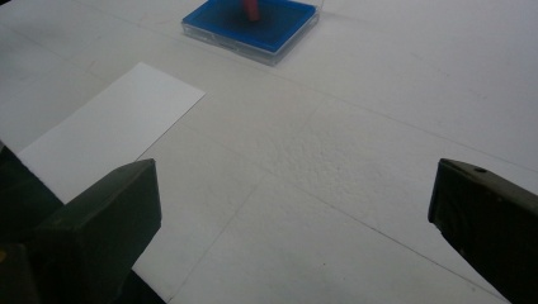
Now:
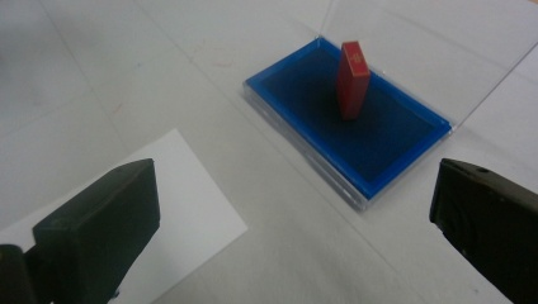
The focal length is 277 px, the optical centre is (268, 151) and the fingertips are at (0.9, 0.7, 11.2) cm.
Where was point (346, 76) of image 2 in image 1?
out of view
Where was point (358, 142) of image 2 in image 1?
[262, 29]
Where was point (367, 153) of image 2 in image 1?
[268, 32]
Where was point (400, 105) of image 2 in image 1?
[283, 7]
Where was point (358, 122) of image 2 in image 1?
[260, 21]
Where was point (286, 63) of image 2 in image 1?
[208, 5]
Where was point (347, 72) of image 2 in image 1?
out of view
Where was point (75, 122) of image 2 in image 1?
[60, 79]
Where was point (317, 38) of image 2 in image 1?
out of view
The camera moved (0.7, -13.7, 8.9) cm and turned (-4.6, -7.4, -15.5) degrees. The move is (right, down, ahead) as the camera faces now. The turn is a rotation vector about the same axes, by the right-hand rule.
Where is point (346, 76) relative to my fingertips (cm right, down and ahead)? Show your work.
Match in image 1: out of view, so can't triangulate
Depth by eye ~ 17.5 cm
Right of the camera = (x - centre x) * depth / focal length = (346 - 268) * 17.5 / 277 = 4.9 cm
Down from the camera = (y - centre y) * depth / focal length = (76 - 151) * 17.5 / 277 = -4.7 cm
From the fingertips = (right, down, depth) - fingertips = (4.9, -4.7, 17.5) - (0.9, 0.7, 11.2) = (4.0, -5.4, 6.3) cm
Between the fingers? no
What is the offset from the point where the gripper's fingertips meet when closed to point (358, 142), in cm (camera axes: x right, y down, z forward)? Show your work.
Match in image 1: (262, 29)
Lens distortion: small
Without the rotation = (262, 29) rotated by (4.6, 7.4, 15.5) degrees = (336, 8)
Shift in y = 8 - 142 = -134 px
Pixels from centre = 8 - 151 = -143 px
Depth = (focal length * move down - pixels from centre * move ahead) / shift = (277 * (-13.7) - (-143) * 8.9) / (-134) = (-3794.9 - (-1272.7)) / (-134) = -2522.2 / (-134) = 18.8 cm
Right of the camera = (x - centre x) * depth / focal length = (358 - 268) * 18.8 / 277 = 6.1 cm
Down from the camera = (y - centre y) * depth / focal length = (142 - 151) * 18.8 / 277 = -0.6 cm
From the fingertips = (right, down, depth) - fingertips = (6.1, -0.6, 18.8) - (0.9, 0.7, 11.2) = (5.2, -1.3, 7.6) cm
Between the fingers? no
